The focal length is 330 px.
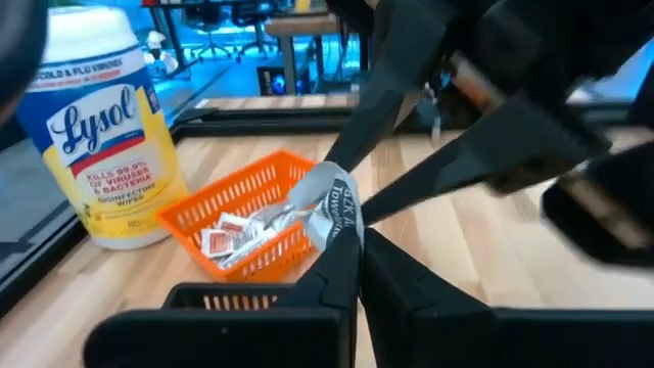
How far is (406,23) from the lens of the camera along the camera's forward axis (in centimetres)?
12.4

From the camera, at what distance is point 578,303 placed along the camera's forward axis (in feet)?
0.859

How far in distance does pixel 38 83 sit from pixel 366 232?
0.937 ft

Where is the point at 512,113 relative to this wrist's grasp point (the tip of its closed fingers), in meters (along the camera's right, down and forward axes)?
(0.053, -0.044, 0.003)

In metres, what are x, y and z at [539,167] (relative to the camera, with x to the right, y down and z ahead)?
(0.076, -0.007, 0.119)

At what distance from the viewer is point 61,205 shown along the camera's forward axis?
77.76 inches

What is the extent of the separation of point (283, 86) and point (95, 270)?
87.88 inches

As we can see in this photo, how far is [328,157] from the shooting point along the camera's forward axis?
14.1 cm

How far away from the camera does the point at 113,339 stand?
0.117ft

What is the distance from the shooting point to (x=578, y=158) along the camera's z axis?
107mm

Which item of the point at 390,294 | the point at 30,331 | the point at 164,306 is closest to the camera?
the point at 390,294

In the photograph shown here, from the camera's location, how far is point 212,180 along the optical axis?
451mm

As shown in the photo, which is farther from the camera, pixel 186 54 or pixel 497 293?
pixel 186 54

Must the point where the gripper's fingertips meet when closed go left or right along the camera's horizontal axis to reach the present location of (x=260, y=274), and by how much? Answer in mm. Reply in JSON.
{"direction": "left", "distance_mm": 66}

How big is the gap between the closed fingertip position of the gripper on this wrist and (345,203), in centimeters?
1.6

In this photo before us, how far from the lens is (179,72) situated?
12.285ft

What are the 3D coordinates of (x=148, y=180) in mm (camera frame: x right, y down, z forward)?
(-175, -7, 319)

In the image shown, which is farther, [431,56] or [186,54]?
[186,54]

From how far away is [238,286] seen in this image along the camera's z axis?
227 millimetres

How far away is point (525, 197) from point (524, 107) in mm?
315

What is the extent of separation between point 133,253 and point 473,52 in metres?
0.358

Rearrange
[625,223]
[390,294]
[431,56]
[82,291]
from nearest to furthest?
[390,294], [625,223], [431,56], [82,291]

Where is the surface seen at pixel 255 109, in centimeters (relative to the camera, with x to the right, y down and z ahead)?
(-13.5, -14.3, 61.3)

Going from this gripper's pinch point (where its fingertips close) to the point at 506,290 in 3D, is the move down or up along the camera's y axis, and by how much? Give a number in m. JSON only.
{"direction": "down", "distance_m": 0.068}

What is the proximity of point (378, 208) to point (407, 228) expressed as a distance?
0.755 ft

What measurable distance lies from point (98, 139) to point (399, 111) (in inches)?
10.50
